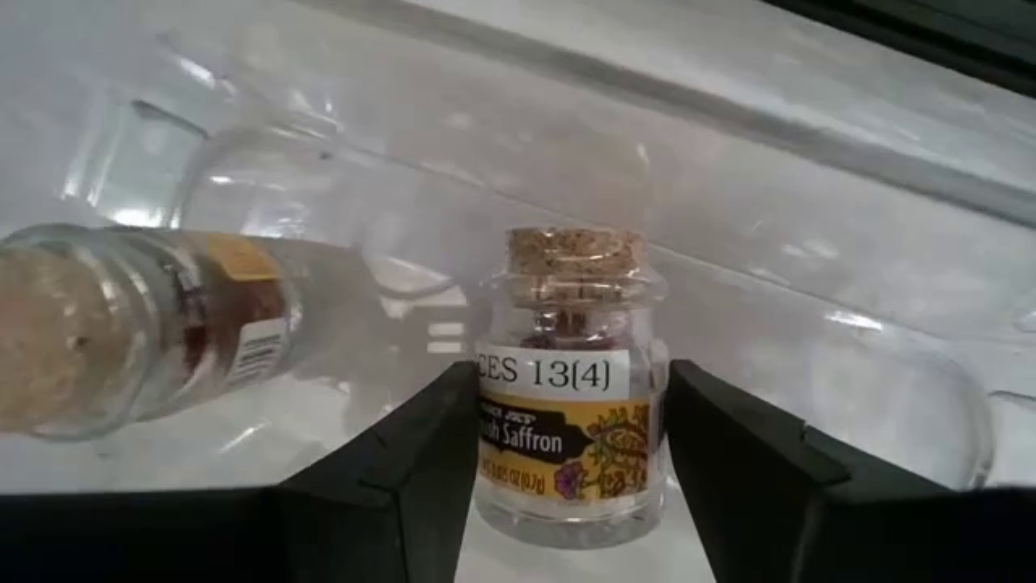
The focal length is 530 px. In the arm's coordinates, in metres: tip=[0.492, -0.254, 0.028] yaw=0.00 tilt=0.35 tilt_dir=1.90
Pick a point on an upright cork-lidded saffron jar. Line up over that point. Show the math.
Upright cork-lidded saffron jar: pixel (565, 412)
Where the gripper would land: (578, 382)
Offset right in the image ≈ -0.001 m
Offset up in the image ≈ -0.001 m
Image right, in the arm's axes = (cos(yaw), sin(yaw)) = (cos(0.00), sin(0.00)) = (1.000, 0.000)
Image up, in the arm's axes = (-sin(yaw), cos(yaw)) = (0.000, 1.000)
Move = offset right × image right + offset up × image up = -0.001 × (1.000, 0.000) + (-0.001) × (0.000, 1.000) = (-0.001, -0.001) m
Target = tip + move = (0.492, -0.254) + (-0.001, -0.001) = (0.491, -0.255) m
Length of the move = √((-0.001)² + (-0.001)²) = 0.001 m
Lined up to begin with (within 0.02 m)? 0.001 < 0.02, so yes
